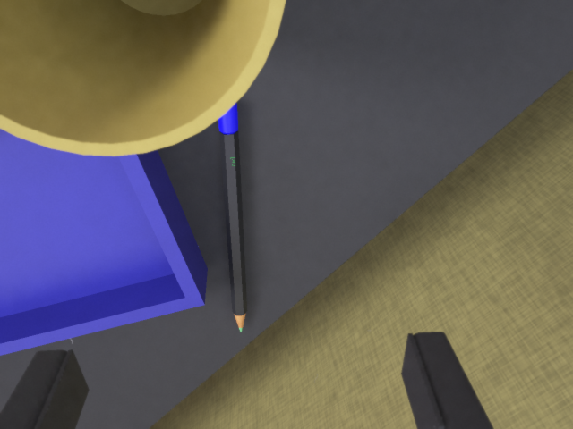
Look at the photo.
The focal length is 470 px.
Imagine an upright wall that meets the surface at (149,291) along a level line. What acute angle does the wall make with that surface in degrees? 0°
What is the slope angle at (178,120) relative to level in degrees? 83°
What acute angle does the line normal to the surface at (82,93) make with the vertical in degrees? 83°
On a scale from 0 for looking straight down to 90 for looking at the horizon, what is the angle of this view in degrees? 32°
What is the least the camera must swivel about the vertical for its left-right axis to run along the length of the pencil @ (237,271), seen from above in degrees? 90°
